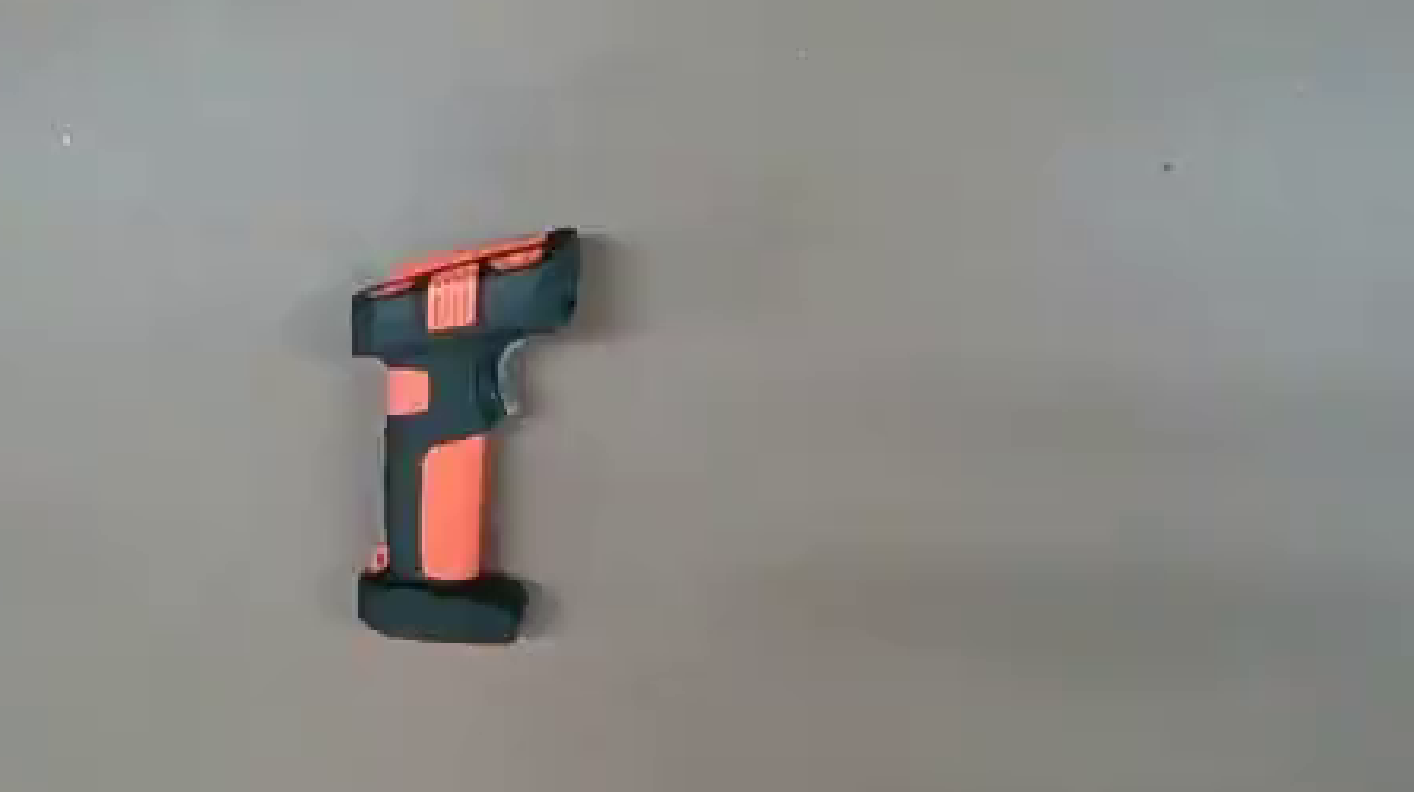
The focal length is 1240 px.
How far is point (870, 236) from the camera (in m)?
0.560
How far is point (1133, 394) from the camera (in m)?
0.566
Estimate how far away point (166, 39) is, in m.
0.563
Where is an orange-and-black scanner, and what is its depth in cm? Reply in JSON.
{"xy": [448, 318], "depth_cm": 52.4}
